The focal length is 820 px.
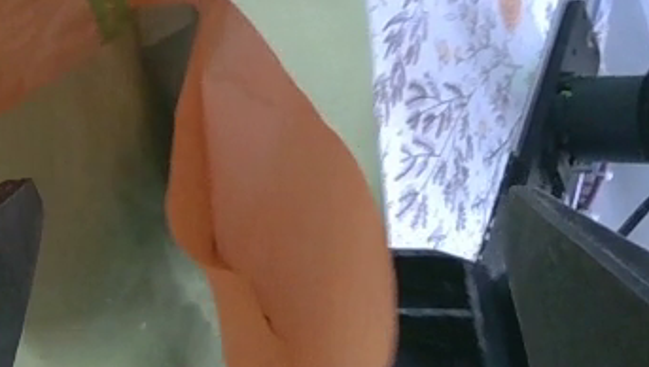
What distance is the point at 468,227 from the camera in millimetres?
501

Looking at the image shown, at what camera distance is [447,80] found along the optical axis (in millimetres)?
475

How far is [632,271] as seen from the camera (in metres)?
0.105

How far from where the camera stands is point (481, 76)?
1.687 ft

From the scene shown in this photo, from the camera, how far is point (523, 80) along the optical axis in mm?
569

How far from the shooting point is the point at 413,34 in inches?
17.28

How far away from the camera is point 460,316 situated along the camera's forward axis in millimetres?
261

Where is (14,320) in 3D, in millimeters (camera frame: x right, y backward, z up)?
(-52, -135, -22)

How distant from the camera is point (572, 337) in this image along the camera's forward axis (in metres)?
0.118

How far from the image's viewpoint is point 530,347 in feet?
0.452

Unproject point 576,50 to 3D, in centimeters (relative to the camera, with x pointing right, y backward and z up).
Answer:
(19.1, -62.3, 10.3)
